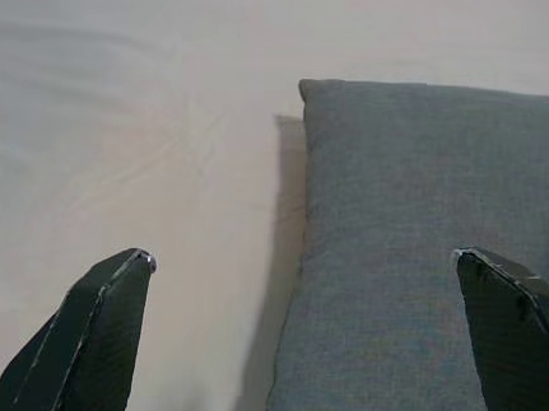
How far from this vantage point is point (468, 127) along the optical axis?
0.341 metres

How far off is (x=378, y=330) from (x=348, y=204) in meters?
0.084

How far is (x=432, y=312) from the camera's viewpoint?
0.911ft

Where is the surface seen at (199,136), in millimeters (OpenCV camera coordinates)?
(-71, -65, 487)

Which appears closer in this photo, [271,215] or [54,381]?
[54,381]

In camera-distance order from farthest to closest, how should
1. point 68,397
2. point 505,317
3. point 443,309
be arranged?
point 443,309 → point 505,317 → point 68,397

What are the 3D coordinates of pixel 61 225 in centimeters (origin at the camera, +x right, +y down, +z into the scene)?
(-17.7, 1.7, 42.7)

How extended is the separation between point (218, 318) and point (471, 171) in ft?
0.651

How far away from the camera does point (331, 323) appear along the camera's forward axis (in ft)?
0.930

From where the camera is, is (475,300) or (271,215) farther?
(271,215)

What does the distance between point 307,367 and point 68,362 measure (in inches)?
8.63

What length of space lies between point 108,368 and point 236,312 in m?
0.295

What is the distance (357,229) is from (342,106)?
109 mm

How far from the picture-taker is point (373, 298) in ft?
0.938

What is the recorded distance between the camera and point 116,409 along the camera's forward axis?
0.088m

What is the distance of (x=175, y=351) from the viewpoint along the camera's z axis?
35.8cm

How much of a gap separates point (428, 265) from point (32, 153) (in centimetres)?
37.3

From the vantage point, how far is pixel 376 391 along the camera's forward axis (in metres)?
0.261

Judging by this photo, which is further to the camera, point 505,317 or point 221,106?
point 221,106

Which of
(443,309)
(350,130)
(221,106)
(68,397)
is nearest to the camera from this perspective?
(68,397)

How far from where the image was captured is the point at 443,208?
310mm

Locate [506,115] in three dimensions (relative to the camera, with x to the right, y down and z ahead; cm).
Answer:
(15.3, -6.0, 34.6)

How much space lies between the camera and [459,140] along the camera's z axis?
336 millimetres
